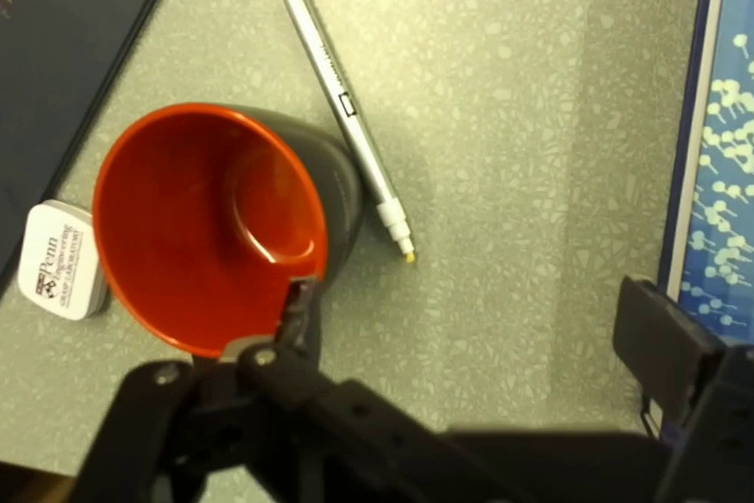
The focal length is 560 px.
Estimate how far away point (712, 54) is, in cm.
18.4
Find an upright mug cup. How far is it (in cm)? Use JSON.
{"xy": [194, 204], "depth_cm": 25.1}
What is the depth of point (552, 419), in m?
0.259
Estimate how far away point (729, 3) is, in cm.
17.8
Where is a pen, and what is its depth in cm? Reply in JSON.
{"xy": [354, 127], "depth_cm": 24.7}
